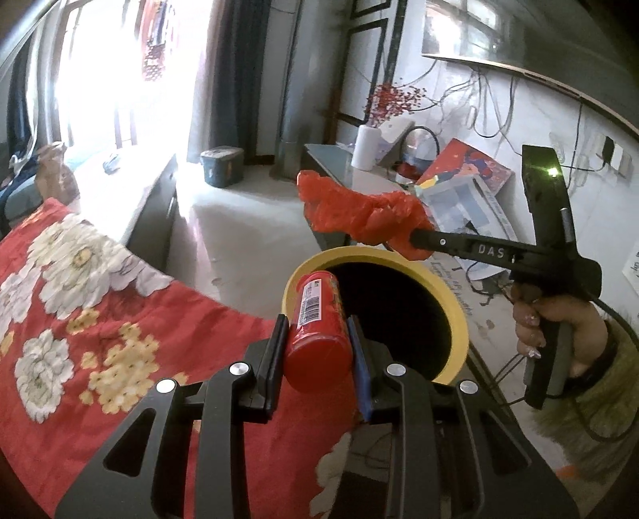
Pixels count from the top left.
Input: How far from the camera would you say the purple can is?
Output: This image doesn't seem to have a purple can in it.
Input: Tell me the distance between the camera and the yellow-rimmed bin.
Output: About 346 millimeters
